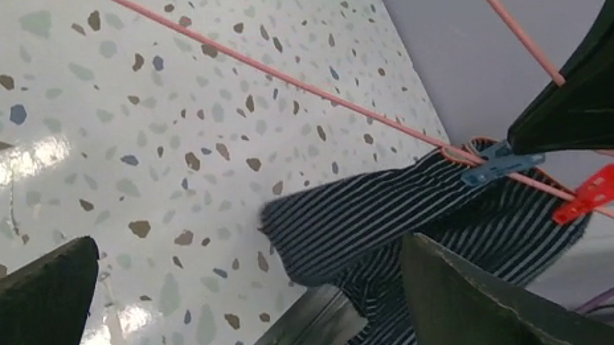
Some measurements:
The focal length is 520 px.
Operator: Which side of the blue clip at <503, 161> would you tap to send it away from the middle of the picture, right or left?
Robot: Left
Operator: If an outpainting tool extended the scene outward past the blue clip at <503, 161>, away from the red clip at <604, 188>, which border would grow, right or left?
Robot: Left
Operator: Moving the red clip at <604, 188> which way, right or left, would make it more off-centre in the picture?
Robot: Right
